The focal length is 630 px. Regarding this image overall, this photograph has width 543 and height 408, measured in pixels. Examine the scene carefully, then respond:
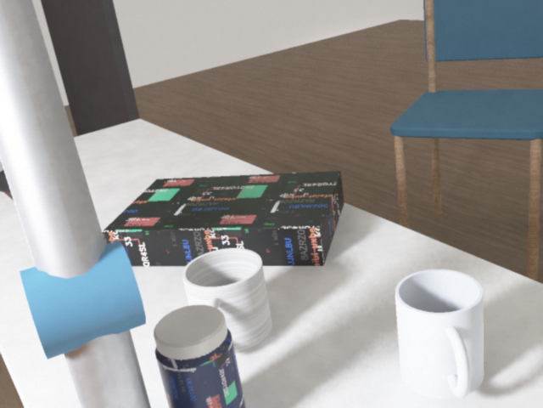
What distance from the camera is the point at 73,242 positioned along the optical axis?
1.350 feet

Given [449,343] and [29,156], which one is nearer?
[29,156]

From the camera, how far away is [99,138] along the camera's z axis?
4.998 ft

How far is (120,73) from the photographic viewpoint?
183.8 cm

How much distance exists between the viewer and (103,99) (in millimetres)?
2052

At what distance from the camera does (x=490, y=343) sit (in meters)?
0.613

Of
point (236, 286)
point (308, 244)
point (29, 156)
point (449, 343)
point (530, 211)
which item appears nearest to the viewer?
point (29, 156)

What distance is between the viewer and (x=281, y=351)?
0.649 m

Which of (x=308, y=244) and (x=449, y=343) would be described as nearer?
(x=449, y=343)

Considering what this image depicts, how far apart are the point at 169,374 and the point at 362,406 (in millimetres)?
178

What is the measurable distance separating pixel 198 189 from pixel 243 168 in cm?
23.6

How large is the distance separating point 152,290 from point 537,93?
1.581 meters

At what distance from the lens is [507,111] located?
1.838m

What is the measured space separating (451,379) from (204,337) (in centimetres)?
21.6

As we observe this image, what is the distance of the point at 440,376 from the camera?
54.4cm

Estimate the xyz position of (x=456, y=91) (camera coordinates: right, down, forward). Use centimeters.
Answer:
(62.0, -37.8, 211.7)

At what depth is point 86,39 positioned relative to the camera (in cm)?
199.6

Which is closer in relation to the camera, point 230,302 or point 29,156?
point 29,156

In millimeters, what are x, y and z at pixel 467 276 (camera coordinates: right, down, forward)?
(177, 65, 566)

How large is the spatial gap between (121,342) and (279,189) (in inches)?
19.45

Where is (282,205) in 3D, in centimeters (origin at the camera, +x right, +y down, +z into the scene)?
(1.6, 0.2, 85.4)

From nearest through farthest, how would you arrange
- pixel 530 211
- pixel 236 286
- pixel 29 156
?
pixel 29 156 < pixel 236 286 < pixel 530 211

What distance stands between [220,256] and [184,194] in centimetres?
26.4
